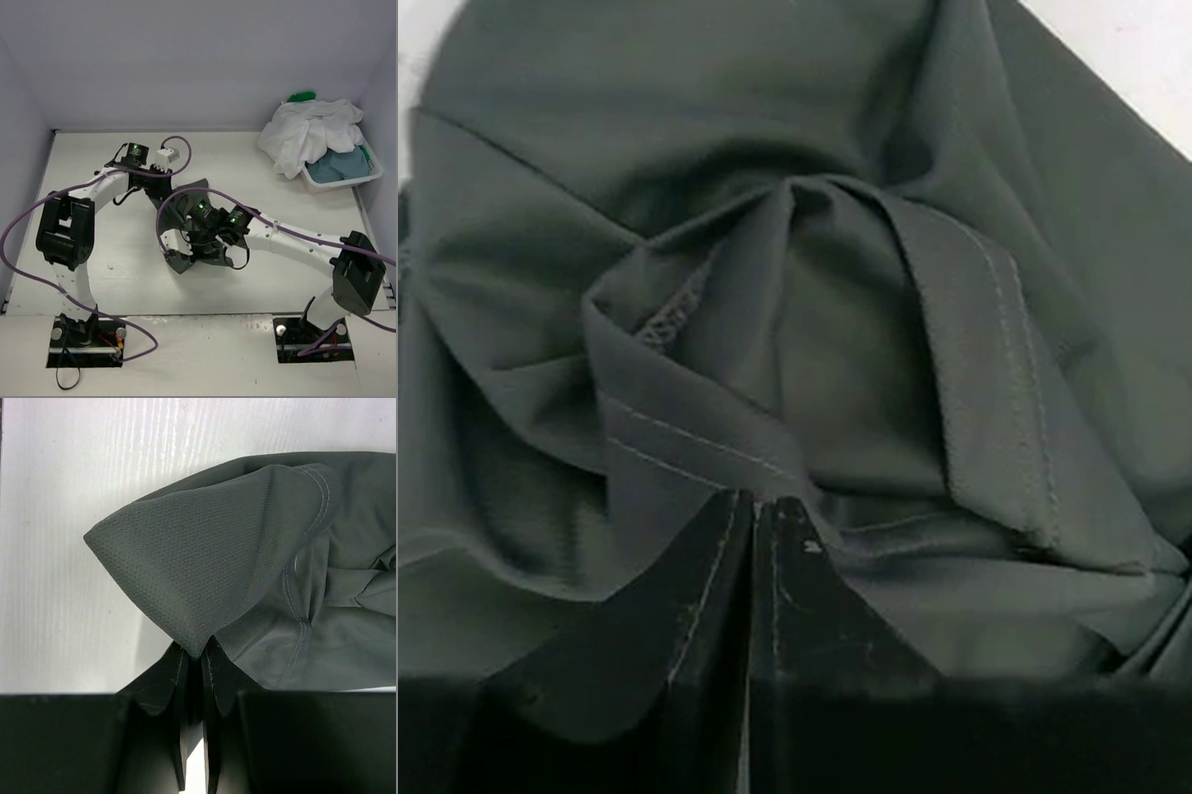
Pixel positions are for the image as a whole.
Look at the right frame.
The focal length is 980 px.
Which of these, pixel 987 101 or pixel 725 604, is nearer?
pixel 725 604

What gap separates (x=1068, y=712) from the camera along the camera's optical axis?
33 millimetres

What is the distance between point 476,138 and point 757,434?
0.228 ft

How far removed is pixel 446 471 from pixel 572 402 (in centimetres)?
2.4

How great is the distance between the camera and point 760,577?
0.108m

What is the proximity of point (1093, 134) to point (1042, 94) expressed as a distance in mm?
16

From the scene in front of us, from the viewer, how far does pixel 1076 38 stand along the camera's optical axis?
22.8 centimetres

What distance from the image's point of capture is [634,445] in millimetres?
164

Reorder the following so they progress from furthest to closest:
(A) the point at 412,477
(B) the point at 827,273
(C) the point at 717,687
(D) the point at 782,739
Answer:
(B) the point at 827,273 → (A) the point at 412,477 → (C) the point at 717,687 → (D) the point at 782,739

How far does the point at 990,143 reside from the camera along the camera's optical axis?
20.2 cm

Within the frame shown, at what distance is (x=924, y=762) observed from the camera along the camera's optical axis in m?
0.032

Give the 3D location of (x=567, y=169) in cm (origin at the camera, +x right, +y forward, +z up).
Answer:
(-4.0, 17.1, 4.0)

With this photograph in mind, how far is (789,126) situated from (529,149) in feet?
0.165

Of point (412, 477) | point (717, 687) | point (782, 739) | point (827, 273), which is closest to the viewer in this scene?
point (782, 739)

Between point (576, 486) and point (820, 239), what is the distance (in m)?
0.062

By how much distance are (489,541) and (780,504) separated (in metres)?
0.056

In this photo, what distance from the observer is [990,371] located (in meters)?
0.188

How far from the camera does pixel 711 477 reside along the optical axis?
6.46 inches

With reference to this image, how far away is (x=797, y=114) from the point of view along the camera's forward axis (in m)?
0.192

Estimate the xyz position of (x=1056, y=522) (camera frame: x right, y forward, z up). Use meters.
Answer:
(0.053, 0.198, -0.025)

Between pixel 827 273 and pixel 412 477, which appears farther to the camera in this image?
pixel 827 273

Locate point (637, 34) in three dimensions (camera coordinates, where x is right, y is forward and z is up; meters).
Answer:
(-0.028, 0.175, 0.065)
